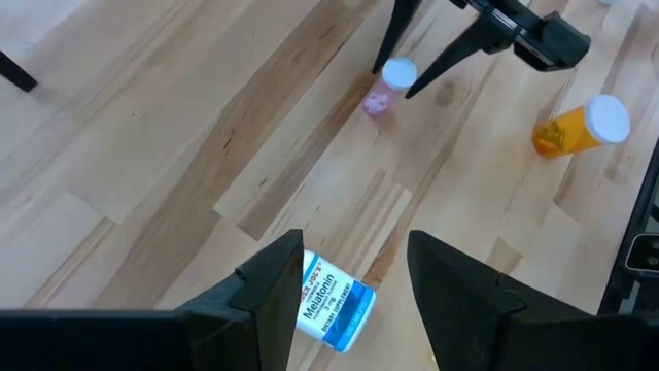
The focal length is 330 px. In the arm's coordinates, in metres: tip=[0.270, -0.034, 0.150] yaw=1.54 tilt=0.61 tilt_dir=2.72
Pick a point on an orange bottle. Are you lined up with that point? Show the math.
Orange bottle: pixel (593, 127)
Where the gripper would land if it went straight down: (291, 255)
Offset right in the image ~ 0.251 m
Offset up in the image ~ 0.109 m
Image right, in the arm's axes = (cos(yaw), sin(yaw)) = (cos(1.54), sin(1.54)) = (0.031, 1.000)
Image up, in the arm's axes = (-sin(yaw), cos(yaw)) = (-1.000, 0.031)
Move = offset right * image right + offset up * image up = 0.251 * (0.031, 1.000) + 0.109 * (-1.000, 0.031) = (-0.101, 0.254) m
Target = tip + move = (0.270, -0.034) + (-0.101, 0.254) = (0.169, 0.220) m
Distance to move = sqrt((-0.101)**2 + 0.254**2) = 0.273 m
Lined up (within 0.02 m)? 0.273 >= 0.02, so no
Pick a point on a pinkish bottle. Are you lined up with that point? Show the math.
Pinkish bottle: pixel (396, 80)
Where the gripper would land if it went straight down: (291, 255)
Offset right in the image ~ 0.066 m
Offset up in the image ~ 0.127 m
Image right, in the arm's axes = (cos(yaw), sin(yaw)) = (cos(1.54), sin(1.54)) = (0.031, 1.000)
Image up, in the arm's axes = (-sin(yaw), cos(yaw)) = (-1.000, 0.031)
Move = offset right * image right + offset up * image up = 0.066 * (0.031, 1.000) + 0.127 * (-1.000, 0.031) = (-0.125, 0.070) m
Target = tip + move = (0.270, -0.034) + (-0.125, 0.070) = (0.145, 0.036) m
Distance to move = sqrt((-0.125)**2 + 0.070**2) = 0.143 m
Lined up (within 0.02 m)? 0.143 >= 0.02, so no
